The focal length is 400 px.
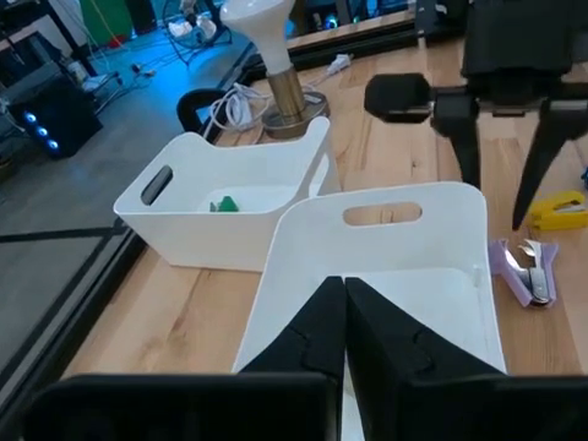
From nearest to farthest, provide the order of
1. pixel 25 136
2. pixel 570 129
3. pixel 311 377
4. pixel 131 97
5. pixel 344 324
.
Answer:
pixel 311 377
pixel 344 324
pixel 570 129
pixel 25 136
pixel 131 97

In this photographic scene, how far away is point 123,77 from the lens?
403.6cm

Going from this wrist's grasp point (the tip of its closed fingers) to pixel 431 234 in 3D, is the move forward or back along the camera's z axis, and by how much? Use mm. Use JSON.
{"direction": "forward", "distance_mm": 175}

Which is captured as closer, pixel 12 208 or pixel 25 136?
pixel 12 208

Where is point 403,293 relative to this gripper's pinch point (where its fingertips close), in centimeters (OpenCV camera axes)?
(6.9, 3.5, 19.0)

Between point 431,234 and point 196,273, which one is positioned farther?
point 196,273

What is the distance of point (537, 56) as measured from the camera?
195mm

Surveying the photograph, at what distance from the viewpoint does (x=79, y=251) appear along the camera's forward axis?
2.10 metres

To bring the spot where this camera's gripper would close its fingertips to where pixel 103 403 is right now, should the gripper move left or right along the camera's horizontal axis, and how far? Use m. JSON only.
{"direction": "left", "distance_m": 0.031}

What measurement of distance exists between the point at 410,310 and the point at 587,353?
108mm

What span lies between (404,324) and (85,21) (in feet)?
17.84

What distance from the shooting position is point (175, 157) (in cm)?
45.4

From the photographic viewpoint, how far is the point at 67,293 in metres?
1.86

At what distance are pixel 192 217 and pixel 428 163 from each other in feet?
0.80

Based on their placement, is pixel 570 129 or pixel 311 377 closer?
pixel 311 377

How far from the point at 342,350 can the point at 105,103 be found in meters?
4.33

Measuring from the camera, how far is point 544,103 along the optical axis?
234mm

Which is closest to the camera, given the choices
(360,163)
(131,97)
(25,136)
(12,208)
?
(360,163)

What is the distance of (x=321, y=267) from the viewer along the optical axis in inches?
12.68

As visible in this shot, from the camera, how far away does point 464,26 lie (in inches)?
23.14

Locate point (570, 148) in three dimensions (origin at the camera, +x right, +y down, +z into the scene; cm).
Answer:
(25.7, -6.7, 35.7)

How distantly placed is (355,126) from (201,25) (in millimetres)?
4102

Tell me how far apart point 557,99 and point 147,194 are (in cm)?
36.7

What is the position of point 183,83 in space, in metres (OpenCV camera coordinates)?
(-0.967, -1.195, 3.517)

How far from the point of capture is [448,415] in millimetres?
45

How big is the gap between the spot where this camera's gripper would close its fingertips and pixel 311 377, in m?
0.07

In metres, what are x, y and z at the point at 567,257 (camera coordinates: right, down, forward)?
(0.198, 0.027, 0.278)
